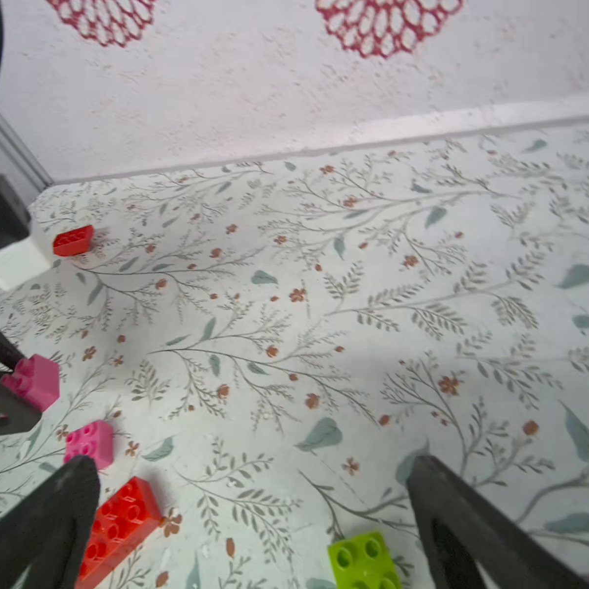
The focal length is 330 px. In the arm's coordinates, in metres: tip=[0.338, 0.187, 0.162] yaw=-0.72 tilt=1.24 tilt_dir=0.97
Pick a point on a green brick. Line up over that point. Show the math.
Green brick: at (363, 560)
Spot straight below the gripper: (330, 548)
Offset right in the picture ~ 0.017 m
Offset up in the picture ~ -0.005 m
Picture right, in the arm's axes = (cos(yaw), sin(yaw)) = (cos(-0.72), sin(-0.72)) = (0.752, -0.659)
Picture up, in the arm's axes = (-sin(yaw), cos(yaw)) = (0.659, 0.752)
Move = offset right * picture right + offset up * picture up = 0.017 * (0.752, -0.659) + (-0.005) * (0.659, 0.752) = (0.009, -0.015) m
New position = tip + move = (0.338, 0.187) + (0.009, -0.015) = (0.347, 0.172) m
Distance to move = sqrt(0.009**2 + (-0.015)**2) = 0.017 m
Lined up to begin with (within 0.02 m)? 0.017 < 0.02, so yes
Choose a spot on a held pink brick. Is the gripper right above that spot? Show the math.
Held pink brick: at (35, 379)
Spot straight below the gripper: (330, 548)
Offset right in the picture ~ -0.169 m
Offset up in the picture ~ 0.079 m
Picture right, in the arm's axes = (cos(yaw), sin(yaw)) = (cos(-0.72), sin(-0.72)) = (0.752, -0.659)
Picture up, in the arm's axes = (-sin(yaw), cos(yaw)) = (0.659, 0.752)
Move = offset right * picture right + offset up * picture up = -0.169 * (0.752, -0.659) + 0.079 * (0.659, 0.752) = (-0.075, 0.171) m
New position = tip + move = (0.338, 0.187) + (-0.075, 0.171) = (0.263, 0.358) m
Distance to move = sqrt((-0.075)**2 + 0.171**2) = 0.187 m
Lined up (within 0.02 m)? 0.187 >= 0.02, so no
